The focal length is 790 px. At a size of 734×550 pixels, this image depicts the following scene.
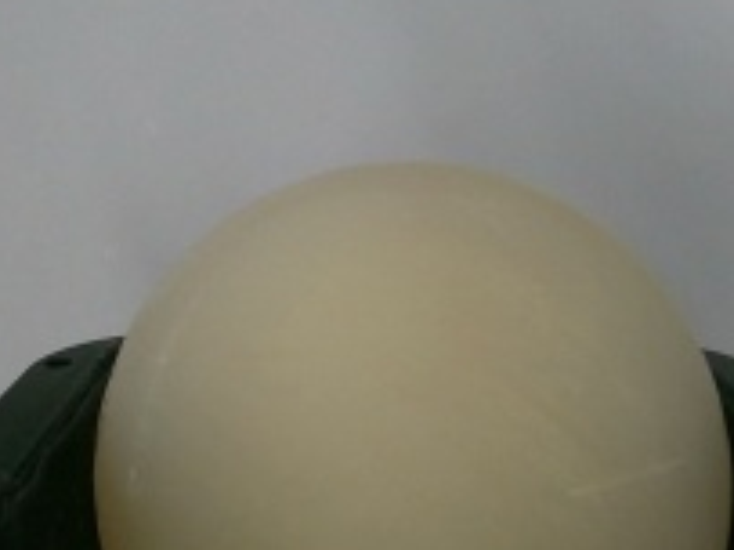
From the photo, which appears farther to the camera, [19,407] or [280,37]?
[280,37]

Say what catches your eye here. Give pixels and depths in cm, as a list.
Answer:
- cream round soap (417, 464): 6.9 cm

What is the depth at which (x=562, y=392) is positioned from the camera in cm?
7.2

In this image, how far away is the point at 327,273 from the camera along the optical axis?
7.3 centimetres

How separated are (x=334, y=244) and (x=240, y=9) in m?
0.087

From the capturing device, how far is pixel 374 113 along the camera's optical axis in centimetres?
14.3

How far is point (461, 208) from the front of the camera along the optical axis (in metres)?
0.078

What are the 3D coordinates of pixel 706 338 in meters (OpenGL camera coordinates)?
(0.058, -0.011, -0.137)

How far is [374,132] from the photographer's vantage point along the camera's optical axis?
0.467 ft

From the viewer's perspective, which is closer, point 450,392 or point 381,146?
point 450,392

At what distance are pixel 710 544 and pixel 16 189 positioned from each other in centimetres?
12.2

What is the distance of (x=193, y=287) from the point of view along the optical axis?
7.8cm

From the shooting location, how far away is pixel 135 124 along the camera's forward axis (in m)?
0.141

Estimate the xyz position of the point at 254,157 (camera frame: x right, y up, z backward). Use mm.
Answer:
(-20, 21, -141)

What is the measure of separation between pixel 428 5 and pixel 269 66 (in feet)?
0.101

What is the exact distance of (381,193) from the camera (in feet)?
0.257

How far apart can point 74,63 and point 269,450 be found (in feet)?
0.334
